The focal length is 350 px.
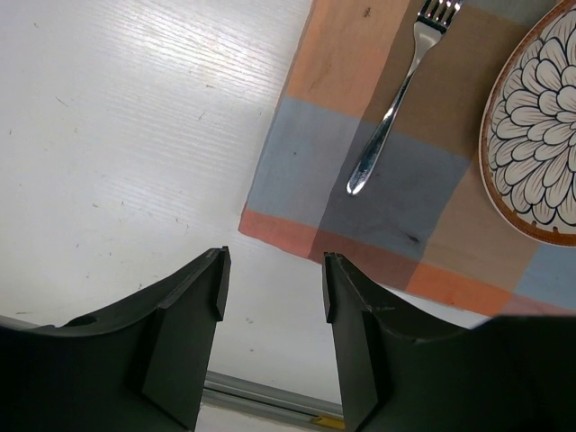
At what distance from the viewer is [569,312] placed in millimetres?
358

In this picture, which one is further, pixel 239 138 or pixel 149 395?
pixel 239 138

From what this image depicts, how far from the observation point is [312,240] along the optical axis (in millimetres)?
329

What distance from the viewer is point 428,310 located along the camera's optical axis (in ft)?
1.196

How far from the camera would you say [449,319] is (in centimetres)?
37.1

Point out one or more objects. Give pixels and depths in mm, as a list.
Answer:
- tabletop [136, 135]: 301 mm

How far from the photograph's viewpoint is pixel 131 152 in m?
0.307

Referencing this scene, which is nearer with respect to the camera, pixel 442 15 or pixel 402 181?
pixel 442 15

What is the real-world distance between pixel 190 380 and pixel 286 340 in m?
0.294

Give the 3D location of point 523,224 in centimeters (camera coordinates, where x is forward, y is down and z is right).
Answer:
(29.7, 0.4, 19.9)

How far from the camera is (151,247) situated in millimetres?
343

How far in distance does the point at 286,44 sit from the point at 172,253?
21.5cm

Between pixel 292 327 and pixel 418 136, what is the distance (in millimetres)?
228

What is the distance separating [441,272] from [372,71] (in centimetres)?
19.6

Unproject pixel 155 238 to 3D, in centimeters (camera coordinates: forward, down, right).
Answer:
(33.9, 1.8, -12.8)

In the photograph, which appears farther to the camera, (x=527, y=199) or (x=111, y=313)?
(x=527, y=199)

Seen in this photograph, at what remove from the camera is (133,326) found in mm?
71

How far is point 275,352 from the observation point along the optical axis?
15.48 inches
